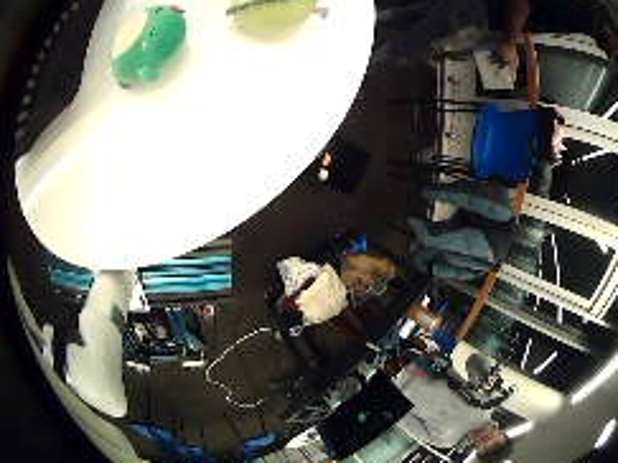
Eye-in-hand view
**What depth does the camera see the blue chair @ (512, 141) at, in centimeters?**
About 62.3 centimeters from the camera.

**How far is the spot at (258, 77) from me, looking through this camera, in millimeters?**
About 280 millimeters from the camera.

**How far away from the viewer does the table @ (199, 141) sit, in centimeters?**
It's 29.0 centimeters away.

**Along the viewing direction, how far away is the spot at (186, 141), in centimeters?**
That's 28.1 centimeters.

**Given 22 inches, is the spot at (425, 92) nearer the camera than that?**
nope

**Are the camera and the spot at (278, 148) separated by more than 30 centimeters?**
yep

